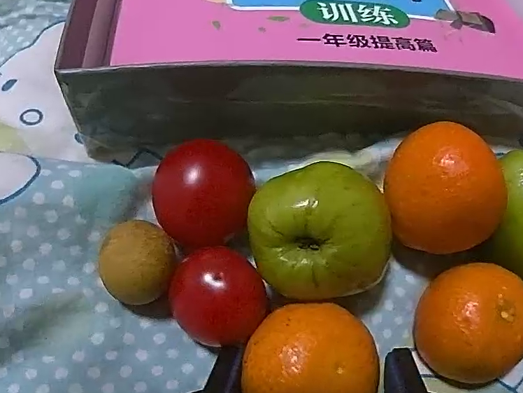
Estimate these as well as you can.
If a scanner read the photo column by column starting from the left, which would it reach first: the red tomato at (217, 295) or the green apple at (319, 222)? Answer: the red tomato
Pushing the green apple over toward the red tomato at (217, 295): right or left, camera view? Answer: left
